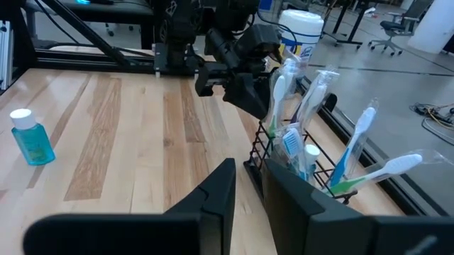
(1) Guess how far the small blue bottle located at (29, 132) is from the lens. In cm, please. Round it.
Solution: About 32 cm.
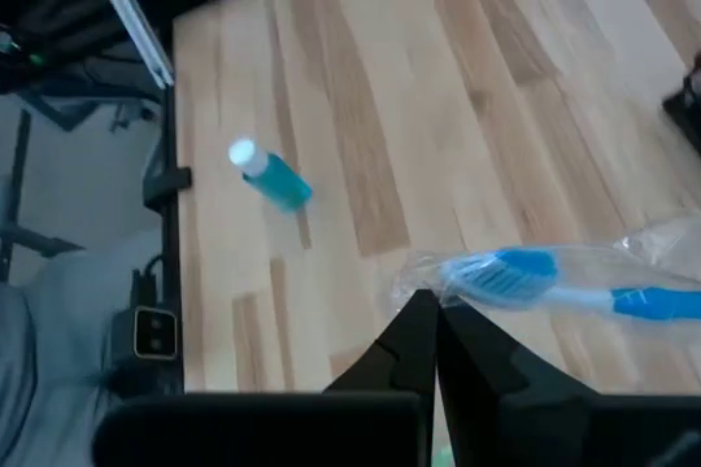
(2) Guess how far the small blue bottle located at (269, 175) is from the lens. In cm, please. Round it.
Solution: About 35 cm.
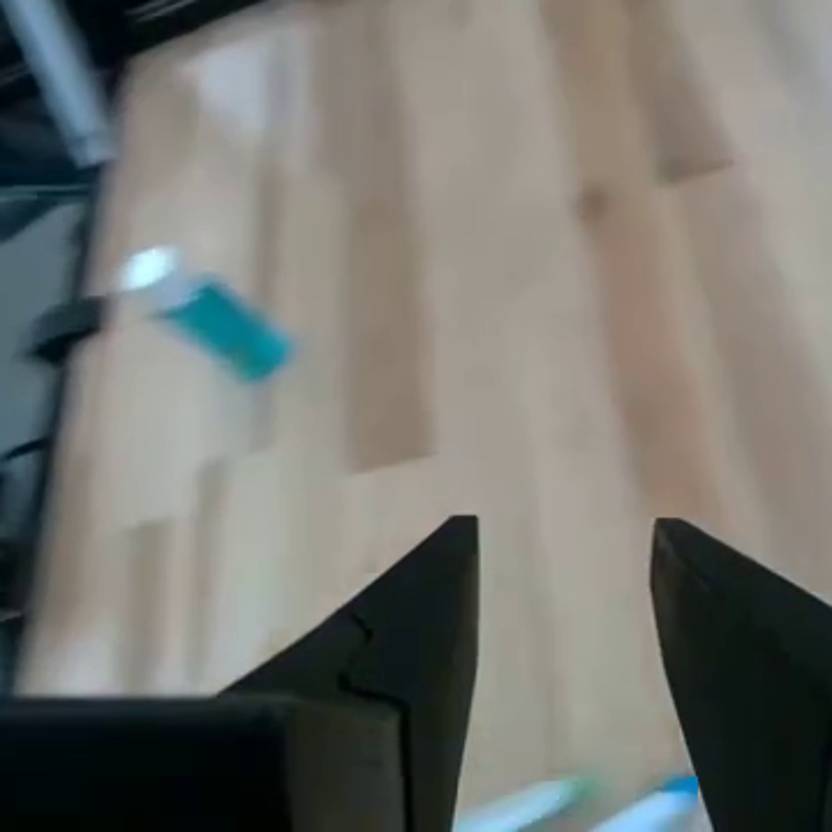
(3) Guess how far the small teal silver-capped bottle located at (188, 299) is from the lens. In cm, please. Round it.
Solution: About 35 cm.
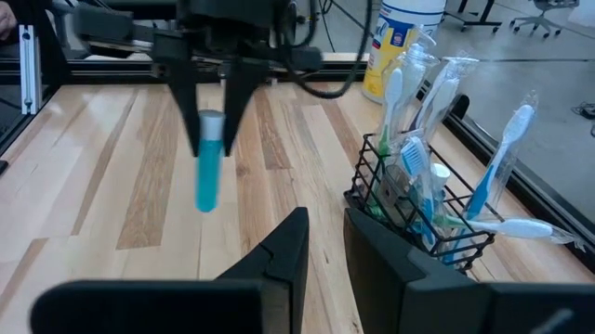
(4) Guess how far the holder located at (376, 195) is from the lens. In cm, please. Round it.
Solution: About 34 cm.
